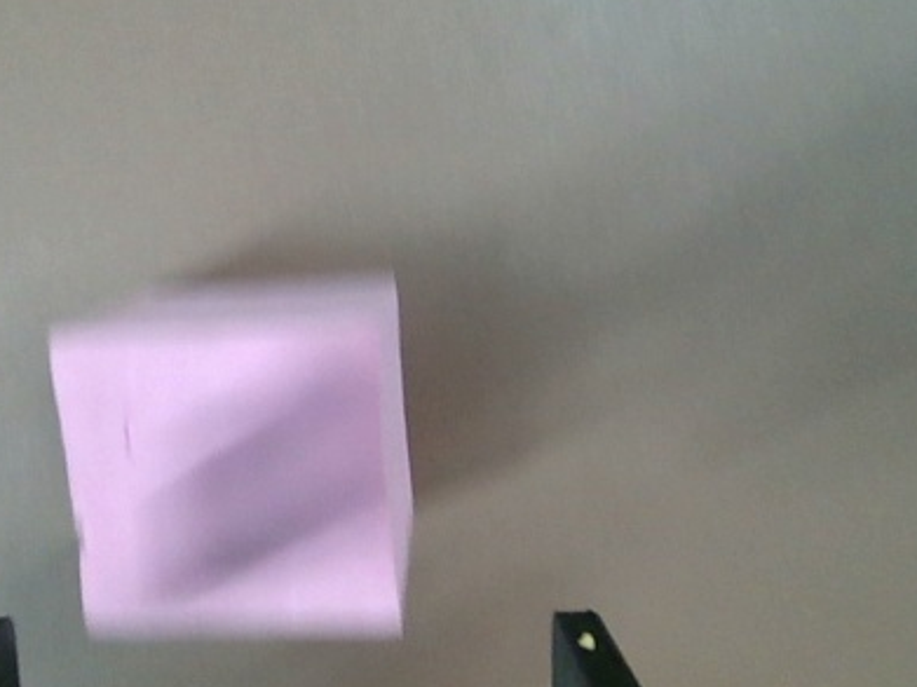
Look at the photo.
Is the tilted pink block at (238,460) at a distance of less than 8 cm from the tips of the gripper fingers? Yes.
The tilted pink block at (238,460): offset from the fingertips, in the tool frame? 1.0 cm to the left, then 2.8 cm up, then 1.0 cm forward.
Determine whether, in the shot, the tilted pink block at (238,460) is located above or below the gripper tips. Above.
